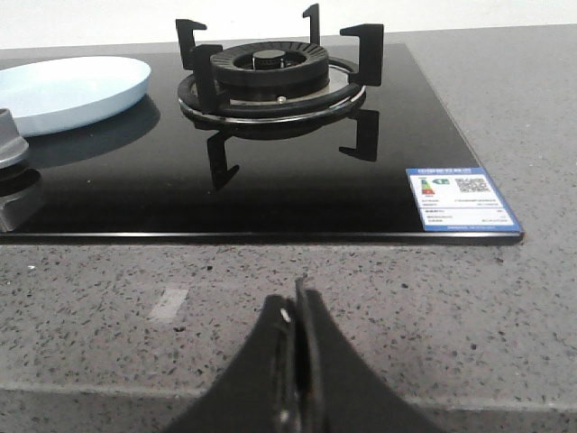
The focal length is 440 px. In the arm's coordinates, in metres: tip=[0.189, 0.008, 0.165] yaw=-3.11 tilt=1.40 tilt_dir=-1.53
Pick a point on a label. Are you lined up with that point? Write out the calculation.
Label: at (461, 200)
Spot straight below the gripper: below the picture
Gap right in the picture ≈ 0.088 m
Gap up in the picture ≈ 0.127 m
Picture right, in the arm's axes = (cos(yaw), sin(yaw)) = (cos(-3.11), sin(-3.11)) = (-1.000, -0.032)
Picture up, in the arm's axes = (-sin(yaw), cos(yaw)) = (0.032, -1.000)
Move = gap right × picture right + gap up × picture up = 0.088 × (-1.000, -0.032) + 0.127 × (0.032, -1.000) = (-0.084, -0.130) m
New position = tip + move = (0.189, 0.008) + (-0.084, -0.130) = (0.105, -0.122) m
Distance to move = √((-0.084)² + (-0.130)²) = 0.155 m
Lined up (within 0.02 m)? 0.155 ≥ 0.02, so no
